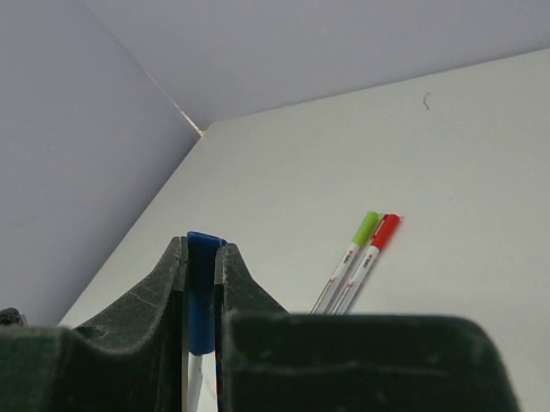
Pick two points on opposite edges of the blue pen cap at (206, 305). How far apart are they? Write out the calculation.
Actual size ≈ 4.2 cm
Endpoints: (206, 234), (206, 353)
Size in pixels = 353 - 234 = 119 px
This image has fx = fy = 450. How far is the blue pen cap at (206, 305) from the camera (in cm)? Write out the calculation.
Depth = focal length · actual size / size in pixels = 450 · 4.2 / 119 = 15.9 cm
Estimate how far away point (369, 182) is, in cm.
50.6
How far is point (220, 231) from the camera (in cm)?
62.8
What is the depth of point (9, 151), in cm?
73.5
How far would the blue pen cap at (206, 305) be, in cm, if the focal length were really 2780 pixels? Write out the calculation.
Depth = focal length · actual size / size in pixels = 2780 · 4.2 / 119 = 98.1 cm
